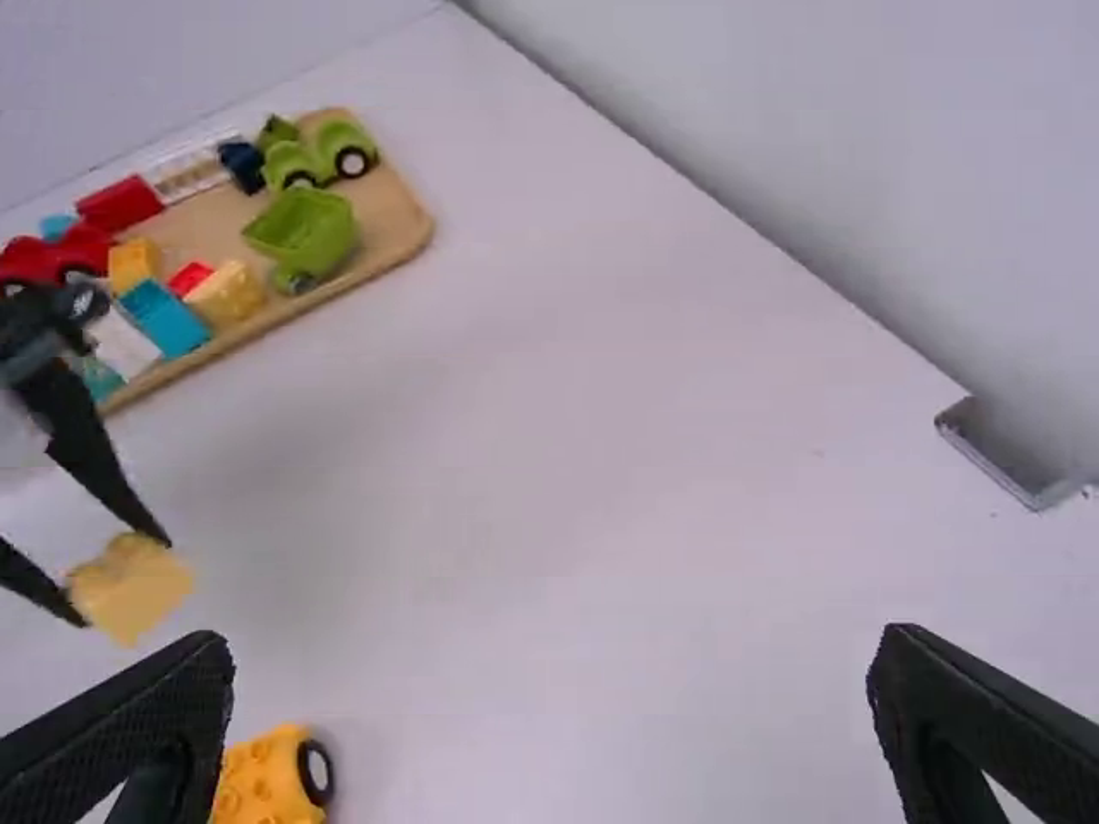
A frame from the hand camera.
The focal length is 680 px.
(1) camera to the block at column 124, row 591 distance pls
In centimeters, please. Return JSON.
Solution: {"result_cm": 23.8}
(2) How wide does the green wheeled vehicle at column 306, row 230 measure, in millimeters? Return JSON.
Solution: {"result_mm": 66}
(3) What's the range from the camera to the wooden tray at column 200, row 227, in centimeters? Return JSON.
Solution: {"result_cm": 59.5}
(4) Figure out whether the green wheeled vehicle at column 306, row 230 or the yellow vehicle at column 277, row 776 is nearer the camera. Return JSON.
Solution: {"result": "yellow vehicle"}
